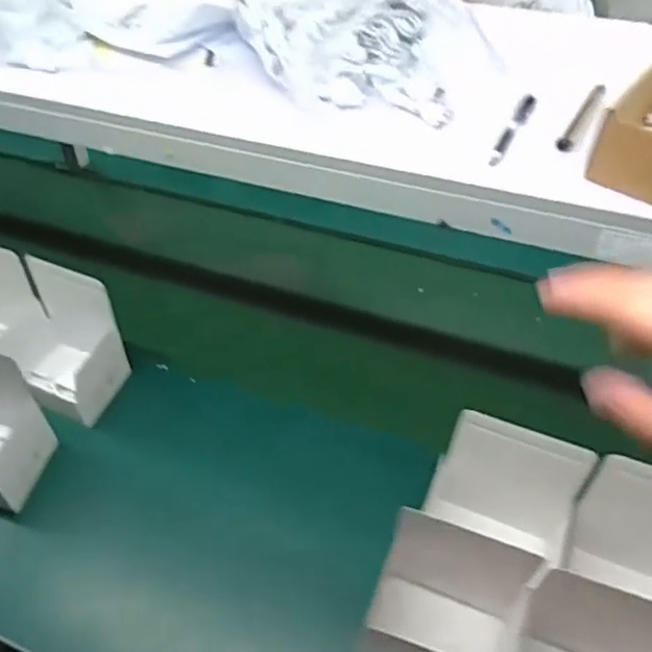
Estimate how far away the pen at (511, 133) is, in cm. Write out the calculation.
Opposite edges: (533, 95), (491, 166)
Actual span across the line of sight ≈ 8.4 cm
Span in the image = √((533 - 491)² + (166 - 95)²) = 82 px
Focal length ≈ 650 px
Distance from the camera = focal length · actual span / span in the image = 650 · 8.4 / 82 = 66.6 cm
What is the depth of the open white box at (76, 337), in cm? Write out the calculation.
Opposite edges: (79, 272), (85, 425)
Actual span across the line of sight ≈ 22.6 cm
Span in the image = √((85 - 79)² + (425 - 272)²) = 153 px
Distance from the camera = focal length · actual span / span in the image = 650 · 22.6 / 153 = 96.0 cm
